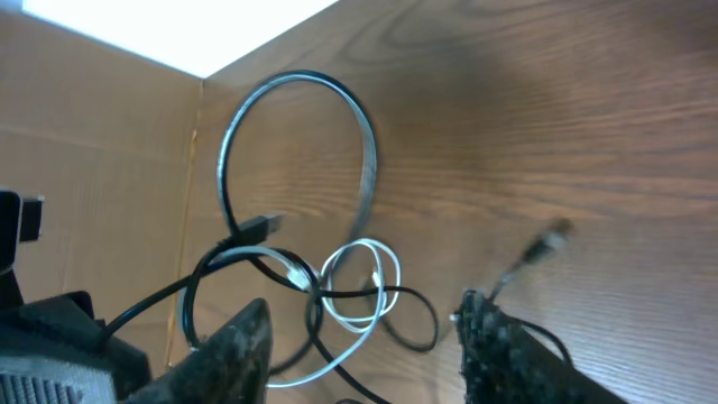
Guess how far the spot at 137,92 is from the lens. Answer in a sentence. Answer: The depth of the spot at 137,92 is 0.811 m.
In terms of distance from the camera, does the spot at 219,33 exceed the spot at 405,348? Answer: yes
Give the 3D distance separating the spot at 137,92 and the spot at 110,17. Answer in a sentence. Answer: The spot at 137,92 and the spot at 110,17 sit about 0.165 m from each other.
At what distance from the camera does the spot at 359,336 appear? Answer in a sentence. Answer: In this image, the depth of the spot at 359,336 is roughly 0.464 m.
